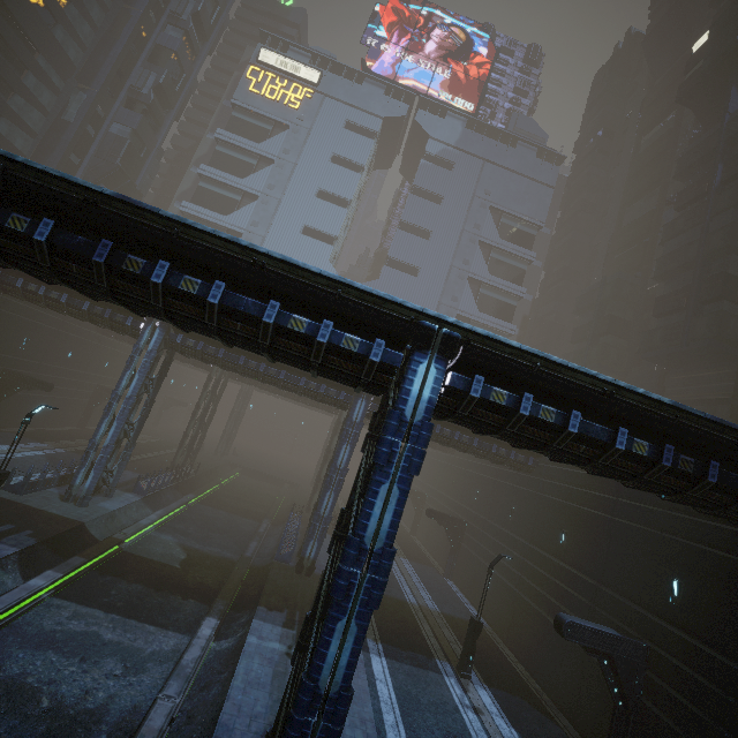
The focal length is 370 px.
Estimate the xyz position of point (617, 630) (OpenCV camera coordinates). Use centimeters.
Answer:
(1049, 1103, 1558)

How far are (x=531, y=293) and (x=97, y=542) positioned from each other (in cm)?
5903

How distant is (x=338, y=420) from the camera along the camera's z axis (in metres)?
38.2

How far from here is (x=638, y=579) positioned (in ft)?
51.5

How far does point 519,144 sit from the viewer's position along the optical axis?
2280 inches

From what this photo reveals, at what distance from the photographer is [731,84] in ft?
116

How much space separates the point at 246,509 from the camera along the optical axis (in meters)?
35.1

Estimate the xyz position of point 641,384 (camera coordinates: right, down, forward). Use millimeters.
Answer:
(28084, 1603, 38000)

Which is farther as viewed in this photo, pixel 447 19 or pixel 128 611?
pixel 447 19

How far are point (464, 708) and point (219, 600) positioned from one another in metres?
11.4

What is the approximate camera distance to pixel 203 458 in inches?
1811

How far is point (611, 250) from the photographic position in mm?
50219

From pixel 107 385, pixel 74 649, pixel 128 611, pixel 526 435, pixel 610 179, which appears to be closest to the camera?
pixel 526 435

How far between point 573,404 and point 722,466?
4.84 meters

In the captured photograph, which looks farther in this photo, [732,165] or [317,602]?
[732,165]

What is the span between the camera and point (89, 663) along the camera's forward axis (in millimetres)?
12312

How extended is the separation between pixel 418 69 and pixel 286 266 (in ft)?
217

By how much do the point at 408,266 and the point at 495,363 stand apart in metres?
46.2

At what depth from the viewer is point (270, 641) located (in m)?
14.8

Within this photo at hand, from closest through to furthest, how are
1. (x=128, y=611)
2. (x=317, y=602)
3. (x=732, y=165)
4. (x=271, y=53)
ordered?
(x=317, y=602)
(x=128, y=611)
(x=732, y=165)
(x=271, y=53)

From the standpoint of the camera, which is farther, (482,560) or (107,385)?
(107,385)

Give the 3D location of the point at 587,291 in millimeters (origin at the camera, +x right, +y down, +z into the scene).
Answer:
(28092, -10006, 47438)

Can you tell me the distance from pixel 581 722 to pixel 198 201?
2410 inches
